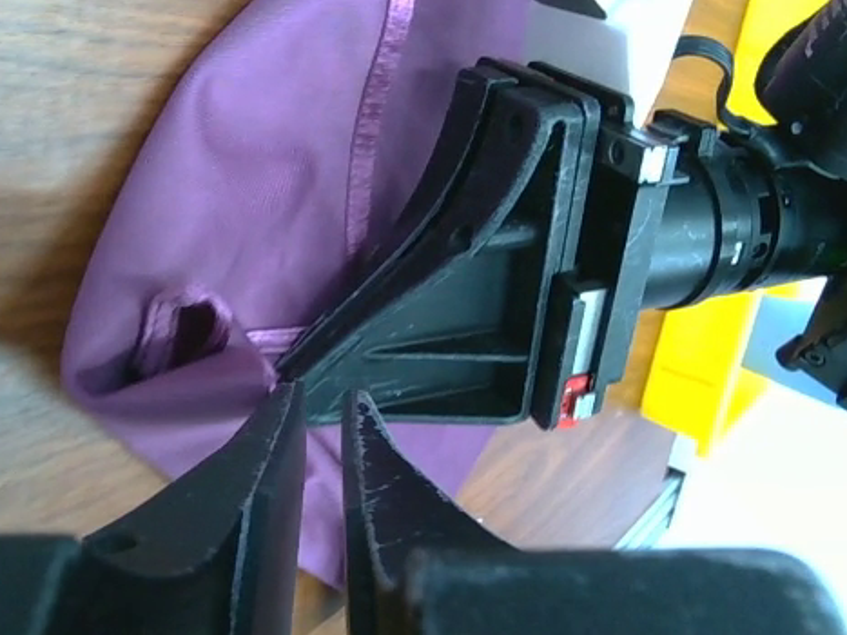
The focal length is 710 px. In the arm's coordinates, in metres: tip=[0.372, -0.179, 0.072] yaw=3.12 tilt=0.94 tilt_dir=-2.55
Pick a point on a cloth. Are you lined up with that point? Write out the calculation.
Cloth: at (283, 156)
Where the gripper would land, going straight down: (165, 326)
Offset right in the image ≈ 0.046 m
Offset up in the image ≈ 0.038 m
Image right, in the arm's axes = (cos(yaw), sin(yaw)) = (cos(3.12), sin(3.12)) = (-1.000, 0.022)
Image up, in the arm's axes = (-sin(yaw), cos(yaw)) = (-0.022, -1.000)
Move = offset right · image right + offset up · image up = 0.046 · (-1.000, 0.022) + 0.038 · (-0.022, -1.000) = (-0.047, -0.037) m
Goal = tip + move = (0.372, -0.179) + (-0.047, -0.037) = (0.325, -0.216) m
Length of the move = √((-0.047)² + (-0.037)²) = 0.060 m
Lined up (within 0.02 m)? 0.060 ≥ 0.02, so no
